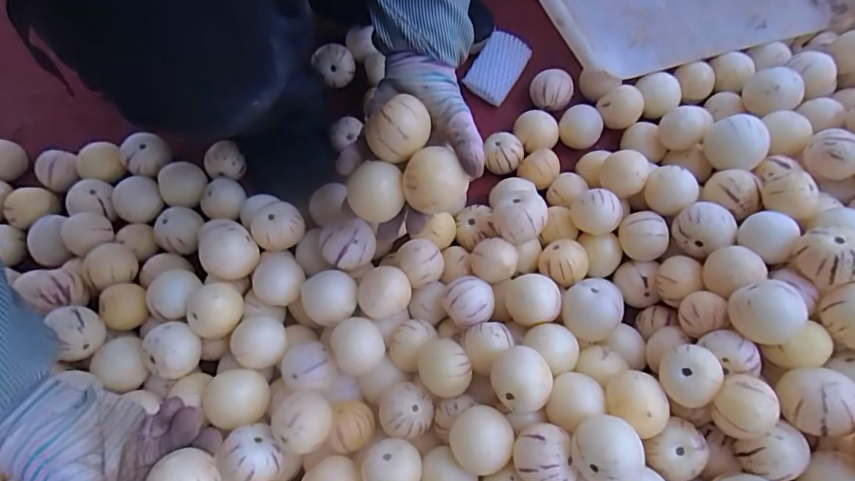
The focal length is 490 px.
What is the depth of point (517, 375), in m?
0.385
